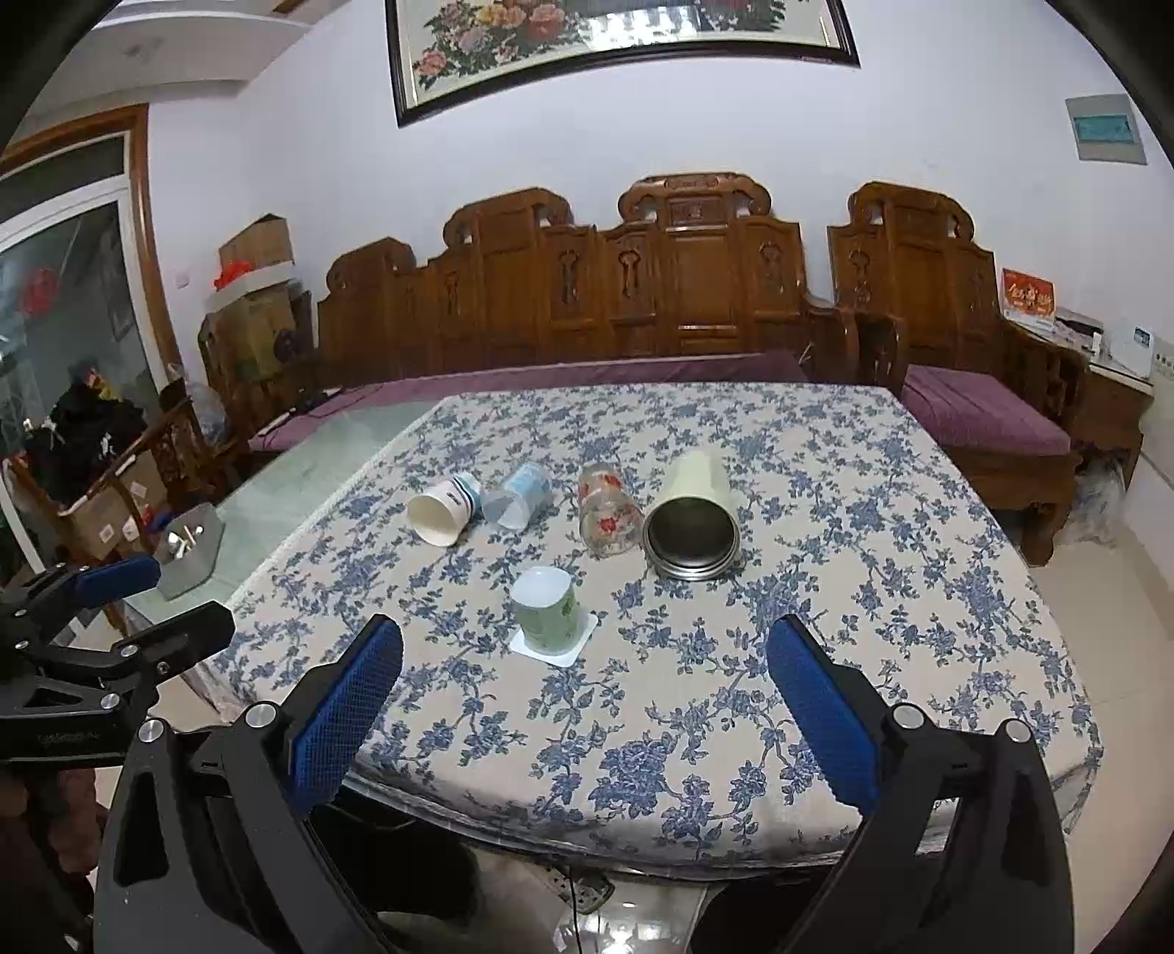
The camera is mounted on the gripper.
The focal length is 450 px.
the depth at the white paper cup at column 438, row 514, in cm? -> 50.9
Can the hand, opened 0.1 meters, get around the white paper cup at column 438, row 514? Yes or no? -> yes
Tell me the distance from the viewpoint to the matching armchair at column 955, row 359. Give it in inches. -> 44.7
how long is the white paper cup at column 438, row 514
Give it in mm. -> 95
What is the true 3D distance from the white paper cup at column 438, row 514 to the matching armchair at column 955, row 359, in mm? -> 1681
